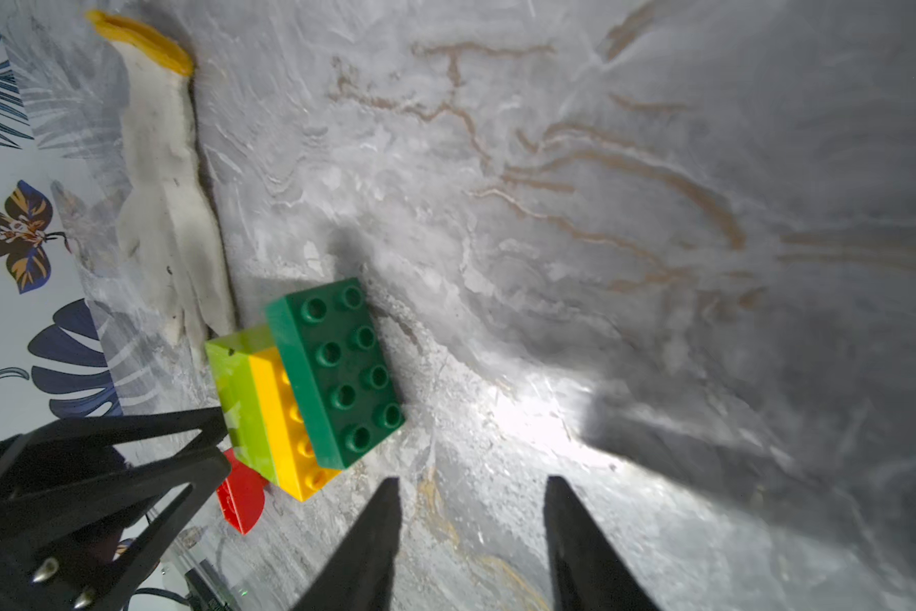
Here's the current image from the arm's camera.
Measured sideways from the fingers, the position of the lime green block seen at x=229, y=349 is one hundred thirteen millimetres left.
Measured sideways from the fingers, the position of the yellow brick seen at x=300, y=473 is seventy-four millimetres left.
Measured sideways from the fingers, the position of the layered lego block seen at x=321, y=324 is fifty-seven millimetres left.
Along the tool axis, the lime green block seen at x=229, y=349 sits beyond the tool tip by sixty-seven millimetres.
Looking through the wrist camera, the vertical separation between the gripper's forward line and the layered lego block seen at x=321, y=324 is twenty-five millimetres up.
Projected onto the approach axis, the distance from the fingertips to the yellow brick comes to thirty-five millimetres.
